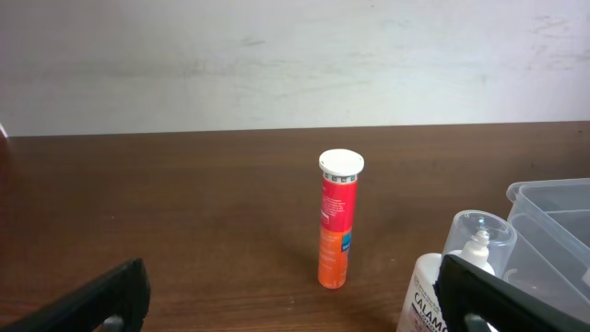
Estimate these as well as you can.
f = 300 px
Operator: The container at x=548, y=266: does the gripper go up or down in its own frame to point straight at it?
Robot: Move down.
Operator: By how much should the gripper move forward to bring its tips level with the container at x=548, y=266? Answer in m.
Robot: 0.109 m along the approach axis.
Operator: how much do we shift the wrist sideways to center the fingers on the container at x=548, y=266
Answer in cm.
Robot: Just about 20.4 cm right.
